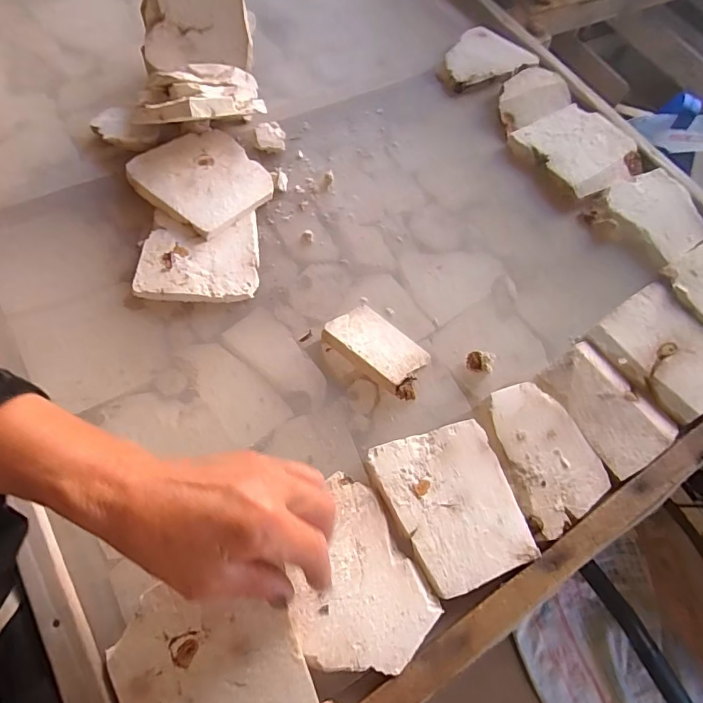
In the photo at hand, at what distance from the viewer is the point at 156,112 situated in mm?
391

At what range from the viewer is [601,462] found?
1.144ft

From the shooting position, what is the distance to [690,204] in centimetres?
46.2

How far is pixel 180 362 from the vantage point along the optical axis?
1.349ft

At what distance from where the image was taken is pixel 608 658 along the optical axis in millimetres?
1017

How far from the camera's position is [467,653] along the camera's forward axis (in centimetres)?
28.2

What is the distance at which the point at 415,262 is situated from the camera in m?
0.486

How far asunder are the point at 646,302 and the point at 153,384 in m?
0.444

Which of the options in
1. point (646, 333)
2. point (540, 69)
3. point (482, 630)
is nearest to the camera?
point (482, 630)

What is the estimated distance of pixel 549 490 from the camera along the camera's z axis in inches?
13.10

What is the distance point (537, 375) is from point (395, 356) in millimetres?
124

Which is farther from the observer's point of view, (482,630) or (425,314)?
(425,314)

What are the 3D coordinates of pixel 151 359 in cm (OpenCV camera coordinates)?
(-17.6, 0.7, 40.5)

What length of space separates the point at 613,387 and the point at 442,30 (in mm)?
468

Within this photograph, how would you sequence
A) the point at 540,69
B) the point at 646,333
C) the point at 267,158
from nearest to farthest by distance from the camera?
the point at 646,333 → the point at 267,158 → the point at 540,69

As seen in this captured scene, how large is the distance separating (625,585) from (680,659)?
177mm

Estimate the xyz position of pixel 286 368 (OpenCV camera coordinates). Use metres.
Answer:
(-0.059, 0.015, 0.416)

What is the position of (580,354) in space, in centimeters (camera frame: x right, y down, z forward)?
(19.2, 0.2, 38.6)

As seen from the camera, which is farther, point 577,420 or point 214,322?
point 214,322

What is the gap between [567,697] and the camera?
1002mm

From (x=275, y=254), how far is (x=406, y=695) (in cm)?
36.9

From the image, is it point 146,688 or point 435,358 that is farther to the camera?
point 435,358

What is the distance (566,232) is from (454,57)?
0.819 feet
